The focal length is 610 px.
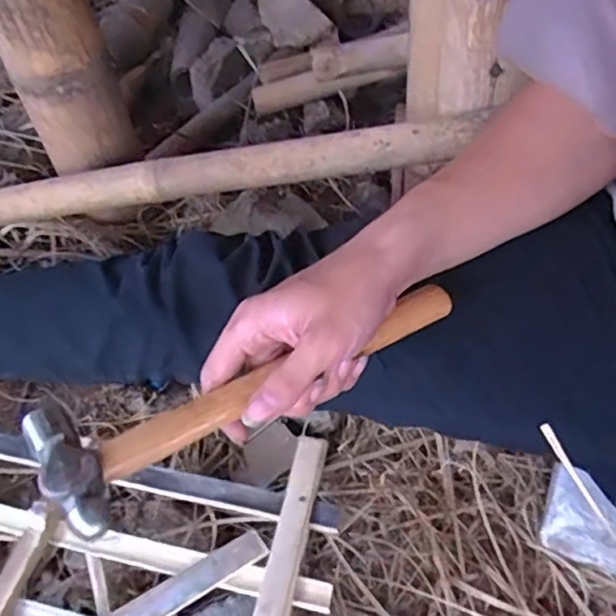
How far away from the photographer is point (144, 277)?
512mm

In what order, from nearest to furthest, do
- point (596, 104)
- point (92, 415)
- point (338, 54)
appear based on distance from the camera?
point (596, 104)
point (92, 415)
point (338, 54)

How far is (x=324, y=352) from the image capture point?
0.34m

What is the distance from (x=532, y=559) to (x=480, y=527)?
0.05 meters

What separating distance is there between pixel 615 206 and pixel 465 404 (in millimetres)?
180

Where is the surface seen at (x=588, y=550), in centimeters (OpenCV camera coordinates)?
(22.8, 19.7, 49.7)

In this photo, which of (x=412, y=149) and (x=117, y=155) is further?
(x=117, y=155)

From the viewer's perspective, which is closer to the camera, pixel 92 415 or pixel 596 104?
pixel 596 104

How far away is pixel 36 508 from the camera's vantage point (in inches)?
19.10

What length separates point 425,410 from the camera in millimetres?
478

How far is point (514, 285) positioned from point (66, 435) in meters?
0.30

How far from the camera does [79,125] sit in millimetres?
651

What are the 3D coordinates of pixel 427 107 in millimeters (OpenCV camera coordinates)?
(128, -215, 655)

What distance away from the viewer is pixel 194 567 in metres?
0.44

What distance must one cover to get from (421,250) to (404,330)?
0.06 metres

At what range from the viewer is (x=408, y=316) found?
404mm

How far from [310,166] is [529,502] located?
14.50 inches

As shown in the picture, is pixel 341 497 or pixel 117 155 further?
pixel 117 155

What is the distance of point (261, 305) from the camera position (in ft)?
1.16

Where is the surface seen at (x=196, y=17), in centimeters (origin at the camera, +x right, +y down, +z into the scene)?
(-21.0, -54.7, 115.1)

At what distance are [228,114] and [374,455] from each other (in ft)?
2.05

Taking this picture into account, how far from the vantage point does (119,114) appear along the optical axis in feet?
2.23

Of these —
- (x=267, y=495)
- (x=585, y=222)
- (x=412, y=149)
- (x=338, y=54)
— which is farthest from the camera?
(x=338, y=54)
